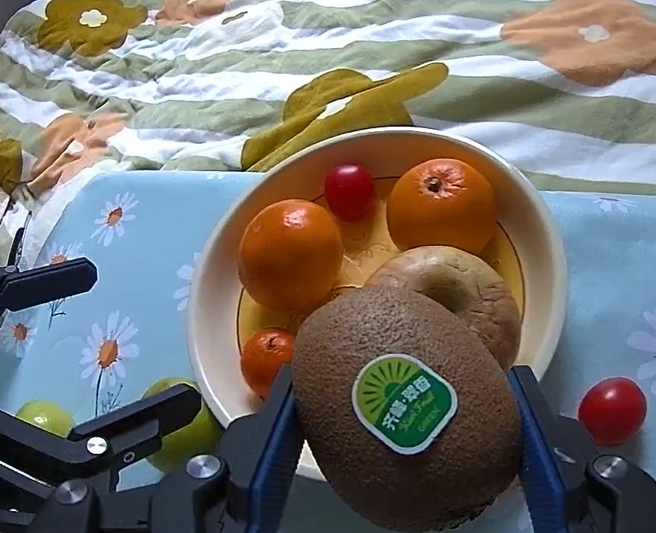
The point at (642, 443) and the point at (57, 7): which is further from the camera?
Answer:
point at (57, 7)
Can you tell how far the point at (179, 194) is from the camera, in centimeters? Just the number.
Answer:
36.6
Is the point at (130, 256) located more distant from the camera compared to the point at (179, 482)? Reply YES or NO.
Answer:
YES
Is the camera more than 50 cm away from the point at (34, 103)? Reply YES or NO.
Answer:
YES
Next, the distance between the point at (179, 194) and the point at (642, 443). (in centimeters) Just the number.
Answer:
36.2
